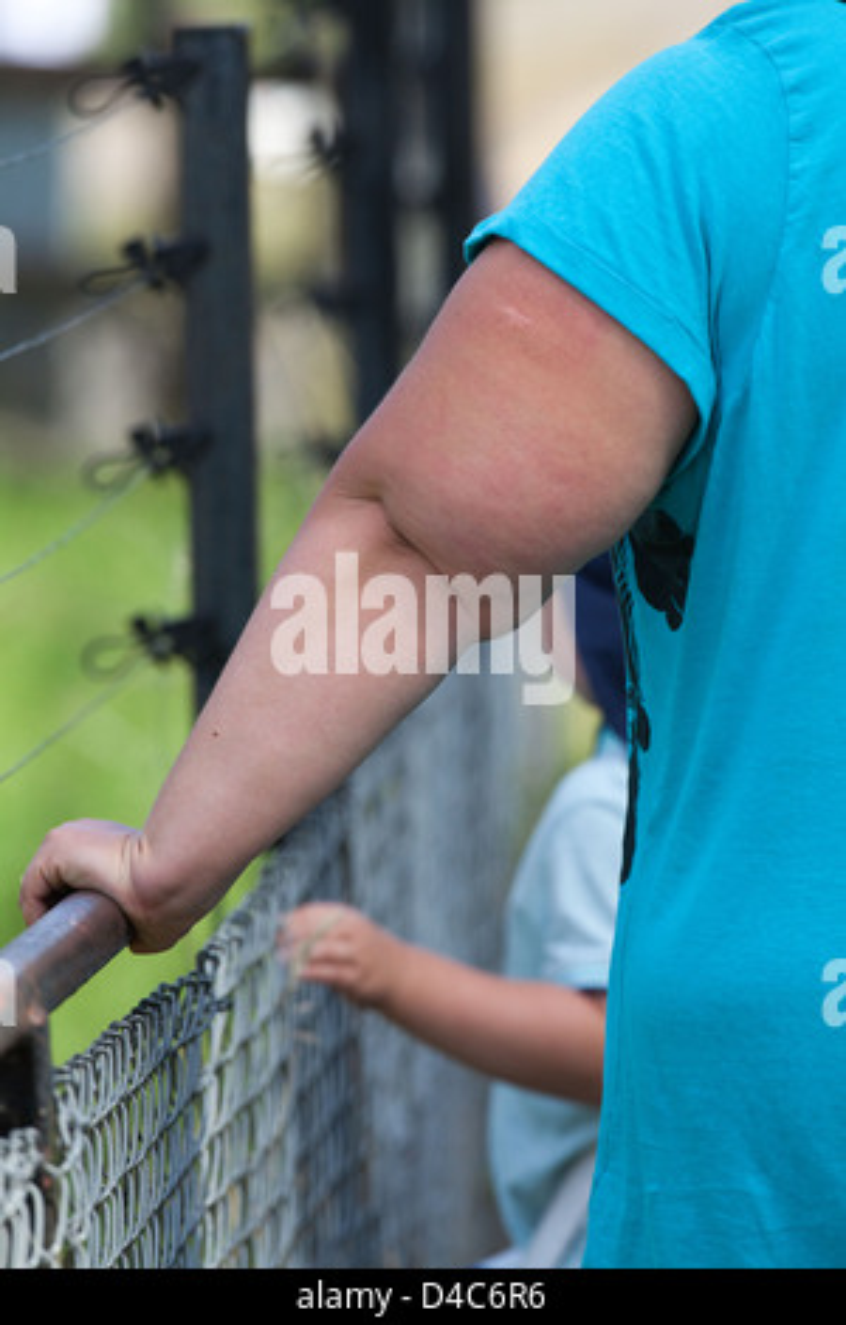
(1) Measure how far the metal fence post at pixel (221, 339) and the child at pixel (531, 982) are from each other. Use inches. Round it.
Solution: About 21 in
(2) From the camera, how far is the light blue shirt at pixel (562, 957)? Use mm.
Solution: About 2353 mm
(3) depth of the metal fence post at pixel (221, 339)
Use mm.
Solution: About 2460 mm
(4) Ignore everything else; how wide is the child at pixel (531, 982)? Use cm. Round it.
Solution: About 24 cm
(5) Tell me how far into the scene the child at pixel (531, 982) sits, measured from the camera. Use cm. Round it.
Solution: About 237 cm
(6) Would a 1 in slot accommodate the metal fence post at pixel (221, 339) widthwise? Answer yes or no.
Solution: No
